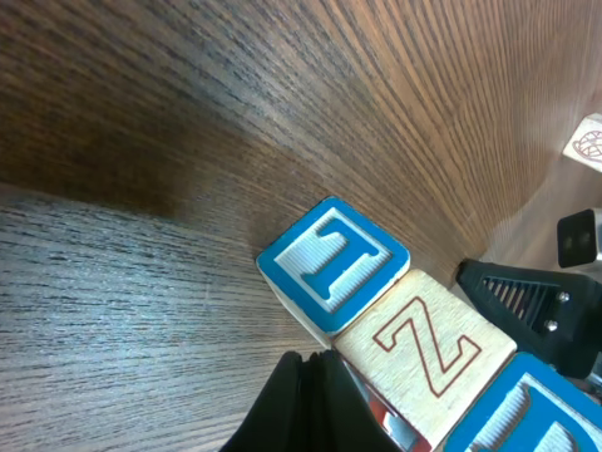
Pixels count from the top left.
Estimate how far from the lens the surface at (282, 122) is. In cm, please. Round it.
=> Roughly 9 cm.
